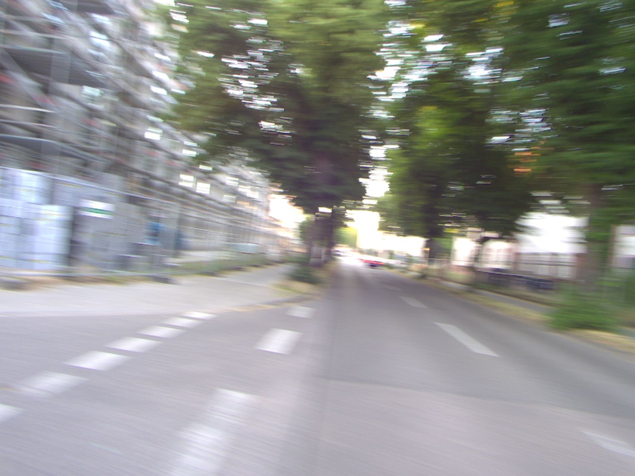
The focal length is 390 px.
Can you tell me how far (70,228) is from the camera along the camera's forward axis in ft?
40.4

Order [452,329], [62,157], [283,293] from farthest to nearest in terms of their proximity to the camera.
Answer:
[62,157] → [283,293] → [452,329]

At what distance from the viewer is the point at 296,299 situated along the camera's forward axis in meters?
11.3

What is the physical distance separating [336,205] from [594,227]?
9.00 metres

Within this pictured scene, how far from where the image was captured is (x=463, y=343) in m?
7.69

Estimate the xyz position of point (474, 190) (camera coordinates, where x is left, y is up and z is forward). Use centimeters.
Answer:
(-829, 242, 2047)

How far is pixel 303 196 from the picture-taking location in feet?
50.8

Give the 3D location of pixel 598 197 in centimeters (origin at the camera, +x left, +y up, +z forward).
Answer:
(-804, 112, 1100)

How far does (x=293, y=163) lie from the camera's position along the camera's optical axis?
1723 centimetres

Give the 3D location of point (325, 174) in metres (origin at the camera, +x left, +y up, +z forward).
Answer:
(-0.34, 2.49, 15.99)

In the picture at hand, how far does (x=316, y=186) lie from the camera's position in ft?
49.7

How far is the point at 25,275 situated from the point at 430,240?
2785 cm

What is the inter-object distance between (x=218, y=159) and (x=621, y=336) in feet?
50.3

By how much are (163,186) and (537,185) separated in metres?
24.5

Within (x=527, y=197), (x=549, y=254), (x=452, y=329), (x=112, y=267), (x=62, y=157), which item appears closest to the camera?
(x=452, y=329)

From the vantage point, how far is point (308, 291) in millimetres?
13934

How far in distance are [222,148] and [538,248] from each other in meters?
41.7

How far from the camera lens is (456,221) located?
30.8 m

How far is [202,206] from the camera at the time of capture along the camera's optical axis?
38.7 metres

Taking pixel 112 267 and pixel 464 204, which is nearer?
pixel 112 267

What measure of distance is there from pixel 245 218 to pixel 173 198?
22.7 meters

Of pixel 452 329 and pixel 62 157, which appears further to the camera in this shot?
pixel 62 157

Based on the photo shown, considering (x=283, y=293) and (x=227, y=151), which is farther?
(x=227, y=151)
